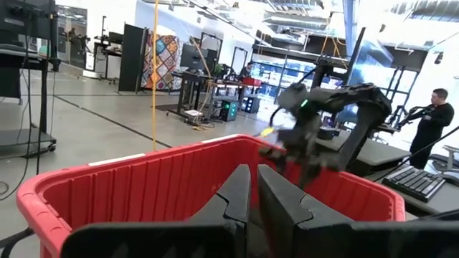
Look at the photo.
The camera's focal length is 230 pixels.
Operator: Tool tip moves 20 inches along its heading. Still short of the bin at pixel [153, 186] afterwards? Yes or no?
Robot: No
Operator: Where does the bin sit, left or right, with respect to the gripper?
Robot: Pretty sure it's left.
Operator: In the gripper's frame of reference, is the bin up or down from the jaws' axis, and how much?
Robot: Move 8 inches down.
